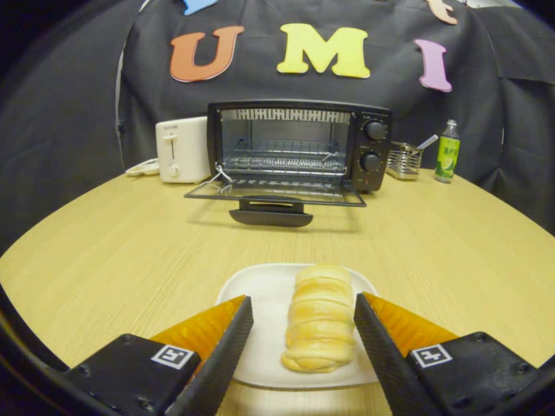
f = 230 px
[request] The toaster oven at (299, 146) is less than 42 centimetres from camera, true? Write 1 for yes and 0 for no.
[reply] 0
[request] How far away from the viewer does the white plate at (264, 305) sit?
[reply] 18.2 centimetres
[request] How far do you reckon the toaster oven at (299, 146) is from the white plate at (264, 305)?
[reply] 50.5 centimetres
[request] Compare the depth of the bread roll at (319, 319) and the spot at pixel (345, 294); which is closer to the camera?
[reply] the bread roll at (319, 319)
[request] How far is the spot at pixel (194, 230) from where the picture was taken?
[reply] 30.8 centimetres
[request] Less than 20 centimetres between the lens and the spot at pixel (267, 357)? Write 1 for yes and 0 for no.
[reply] 1
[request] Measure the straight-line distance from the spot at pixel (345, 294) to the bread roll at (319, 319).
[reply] 3.4 centimetres
